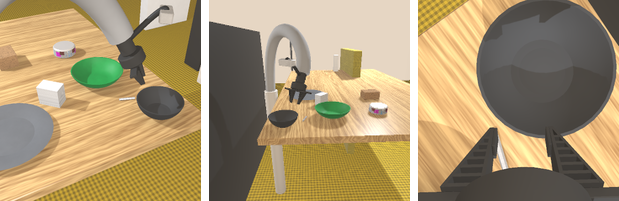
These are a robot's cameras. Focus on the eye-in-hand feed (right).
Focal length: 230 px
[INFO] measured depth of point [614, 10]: 32.5 in
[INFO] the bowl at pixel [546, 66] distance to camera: 9.5 in
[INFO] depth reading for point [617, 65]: 9.7 in
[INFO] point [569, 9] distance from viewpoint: 8.1 in
